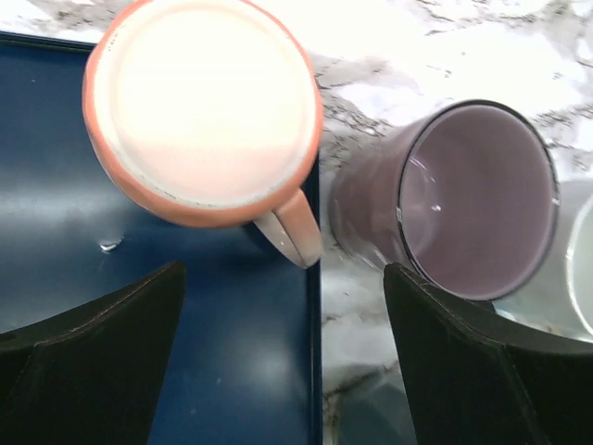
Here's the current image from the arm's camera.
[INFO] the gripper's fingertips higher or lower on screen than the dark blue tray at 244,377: Higher.
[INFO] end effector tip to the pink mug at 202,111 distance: 6.9 cm.
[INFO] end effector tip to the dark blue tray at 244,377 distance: 10.1 cm.
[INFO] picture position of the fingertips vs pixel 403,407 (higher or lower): Higher.
